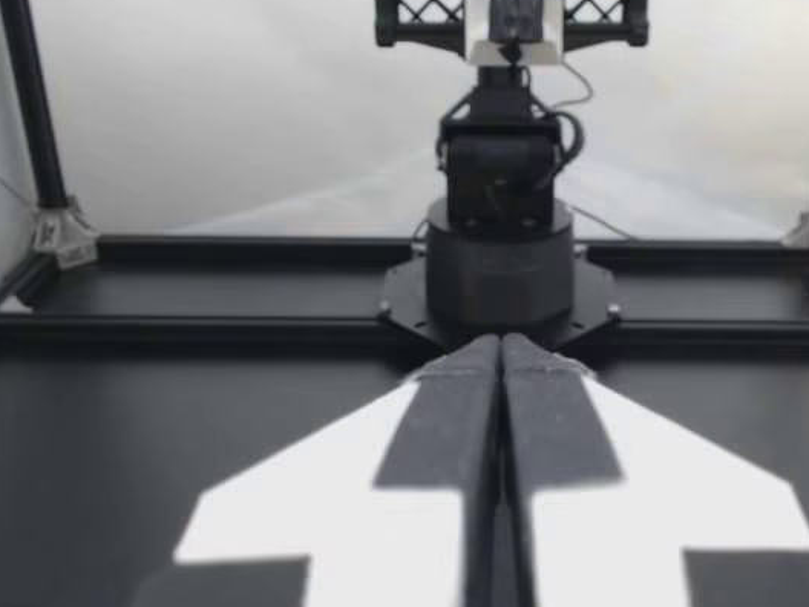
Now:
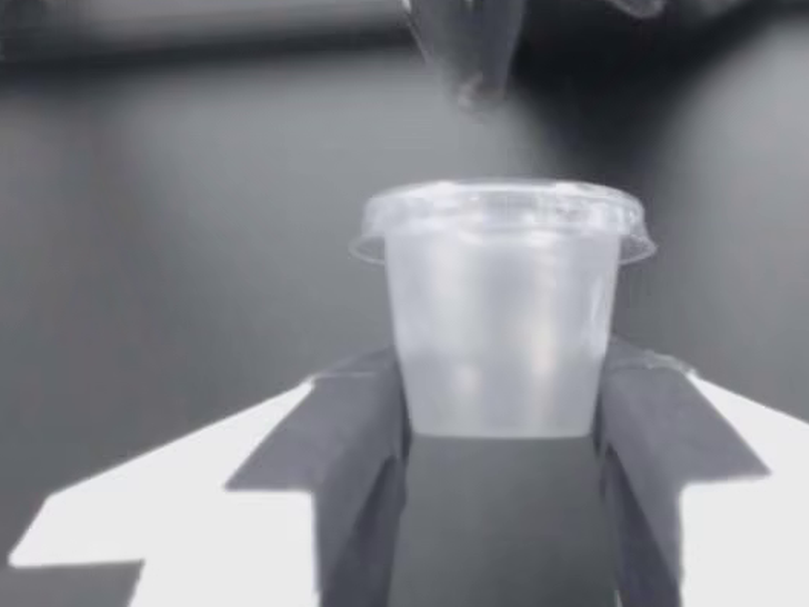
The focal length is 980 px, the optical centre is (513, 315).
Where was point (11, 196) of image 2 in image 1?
[46, 414]
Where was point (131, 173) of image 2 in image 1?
[140, 403]
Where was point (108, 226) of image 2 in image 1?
[125, 443]
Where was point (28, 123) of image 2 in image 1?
[55, 354]
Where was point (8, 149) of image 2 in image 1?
[40, 374]
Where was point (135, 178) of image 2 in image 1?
[144, 407]
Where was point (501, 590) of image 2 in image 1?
out of view
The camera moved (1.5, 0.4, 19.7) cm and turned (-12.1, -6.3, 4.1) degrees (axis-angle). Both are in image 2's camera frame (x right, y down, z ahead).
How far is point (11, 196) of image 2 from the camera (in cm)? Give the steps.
Same point in image 1: (46, 414)
Lens distortion: small
Without the rotation = (46, 414) rotated by (12.1, 6.3, -4.1) degrees = (174, 234)
Shift in x = 174 - 11 = 163 px
Pixels from centre = 174 - 513 = -339 px
Depth = (focal length × move right - pixels from centre × move ahead) / shift = (980 × 1.5 - (-339) × 19.7) / 163 = (1470 - (-6678.3)) / 163 = 8148.3 / 163 = 50.0 cm
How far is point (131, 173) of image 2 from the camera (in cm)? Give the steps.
Same point in image 1: (140, 403)
Lens distortion: small
Without the rotation = (140, 403) rotated by (12.1, 6.3, -4.1) degrees = (259, 218)
Shift in x = 259 - 131 = 128 px
Pixels from centre = 259 - 513 = -254 px
Depth = (focal length × move right - pixels from centre × move ahead) / shift = (980 × 1.5 - (-254) × 19.7) / 128 = (1470 - (-5003.8)) / 128 = 6473.8 / 128 = 50.6 cm
